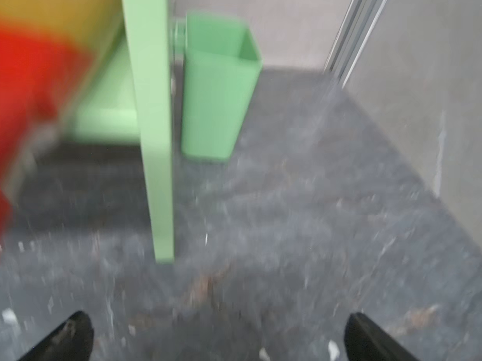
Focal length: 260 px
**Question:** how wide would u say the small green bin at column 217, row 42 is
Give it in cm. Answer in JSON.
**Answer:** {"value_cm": 5.6}

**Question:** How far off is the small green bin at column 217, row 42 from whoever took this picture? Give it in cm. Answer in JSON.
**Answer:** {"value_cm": 25.8}

